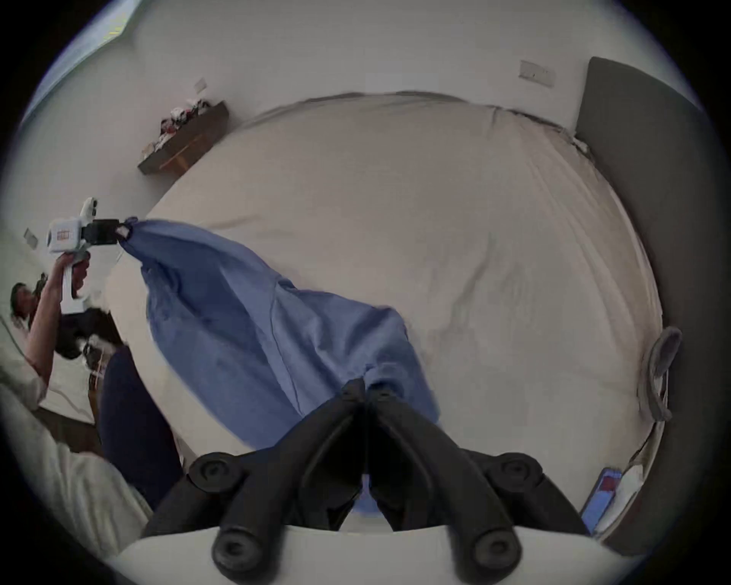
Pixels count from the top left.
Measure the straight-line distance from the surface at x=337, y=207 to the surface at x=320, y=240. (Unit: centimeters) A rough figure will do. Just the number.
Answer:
8
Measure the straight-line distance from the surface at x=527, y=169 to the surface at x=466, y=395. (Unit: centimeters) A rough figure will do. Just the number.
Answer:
55
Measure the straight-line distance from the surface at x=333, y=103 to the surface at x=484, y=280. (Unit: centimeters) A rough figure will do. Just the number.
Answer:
114
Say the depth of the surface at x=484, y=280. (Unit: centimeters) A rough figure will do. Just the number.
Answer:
28
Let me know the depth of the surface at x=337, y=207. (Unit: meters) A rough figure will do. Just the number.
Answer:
0.39
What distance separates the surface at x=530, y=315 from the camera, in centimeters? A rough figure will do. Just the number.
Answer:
24
